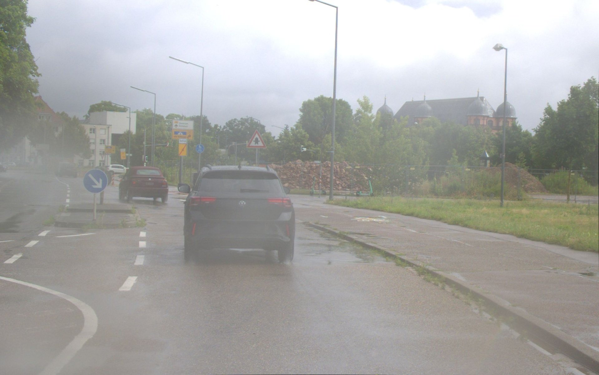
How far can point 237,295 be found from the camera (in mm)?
13309

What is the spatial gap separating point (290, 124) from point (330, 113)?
170cm

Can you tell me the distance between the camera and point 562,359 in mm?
9171

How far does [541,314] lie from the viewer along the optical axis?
1098 cm

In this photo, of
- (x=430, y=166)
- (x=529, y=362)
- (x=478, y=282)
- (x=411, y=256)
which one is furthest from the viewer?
(x=430, y=166)

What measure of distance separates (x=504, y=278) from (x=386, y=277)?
1.83m

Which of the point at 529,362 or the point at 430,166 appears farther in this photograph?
the point at 430,166

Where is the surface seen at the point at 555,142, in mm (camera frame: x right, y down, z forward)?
(13138, -2104, 54388)

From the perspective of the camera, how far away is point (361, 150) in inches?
2719

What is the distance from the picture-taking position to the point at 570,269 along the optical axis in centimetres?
1654

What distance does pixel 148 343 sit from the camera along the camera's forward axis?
32.0ft

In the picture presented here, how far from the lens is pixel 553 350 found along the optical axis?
31.0 feet

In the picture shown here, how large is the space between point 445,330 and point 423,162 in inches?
2323

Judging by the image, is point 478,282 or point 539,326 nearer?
point 539,326

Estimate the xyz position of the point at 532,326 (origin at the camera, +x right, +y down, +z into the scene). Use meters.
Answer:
(2.30, 1.38, 10.48)

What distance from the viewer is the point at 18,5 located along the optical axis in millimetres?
58002

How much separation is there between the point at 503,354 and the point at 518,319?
1953mm

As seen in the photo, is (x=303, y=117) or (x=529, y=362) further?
(x=303, y=117)

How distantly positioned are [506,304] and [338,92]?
31.7 metres

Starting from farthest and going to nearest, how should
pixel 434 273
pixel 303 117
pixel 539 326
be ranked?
1. pixel 303 117
2. pixel 434 273
3. pixel 539 326

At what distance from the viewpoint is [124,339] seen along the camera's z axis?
990cm

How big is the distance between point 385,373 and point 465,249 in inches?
504

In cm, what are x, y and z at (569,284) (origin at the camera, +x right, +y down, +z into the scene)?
(365, 134, 1437)
